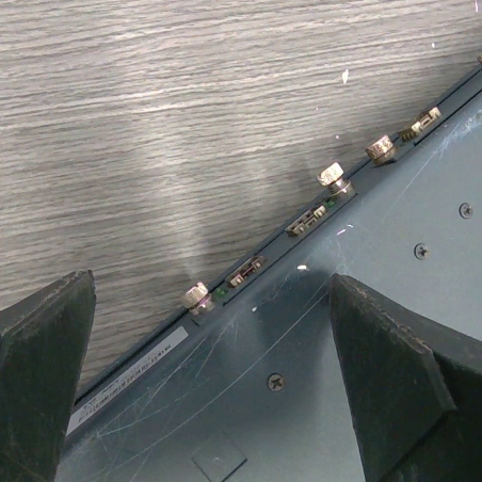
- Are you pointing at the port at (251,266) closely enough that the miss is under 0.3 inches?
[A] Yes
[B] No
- [B]
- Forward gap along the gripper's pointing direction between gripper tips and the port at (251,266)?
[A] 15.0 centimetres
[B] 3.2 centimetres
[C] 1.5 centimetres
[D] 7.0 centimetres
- [C]
